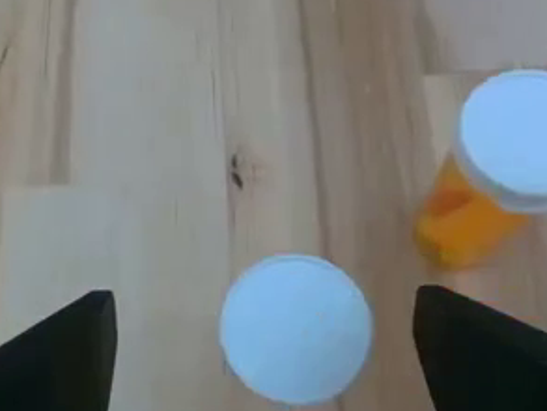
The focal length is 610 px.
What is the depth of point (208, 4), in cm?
20.4
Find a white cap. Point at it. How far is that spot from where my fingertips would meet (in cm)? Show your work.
Where the fingertips would meet: at (261, 316), depth ≈ 11.0 cm
White cap: at (297, 325), depth ≈ 10.3 cm
Ahead = object depth − fingertip depth = 10.3 − 11.0 = -0.7 cm
Right of the fingertips ≈ 0.6 cm
Down from the fingertips ≈ 0.1 cm
Straight-line distance = √(ahead² + right² + down²) = √((-0.7)² + 0.6² + 0.1²) = 0.9 cm
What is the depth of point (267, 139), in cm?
18.4
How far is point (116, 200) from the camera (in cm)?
18.4
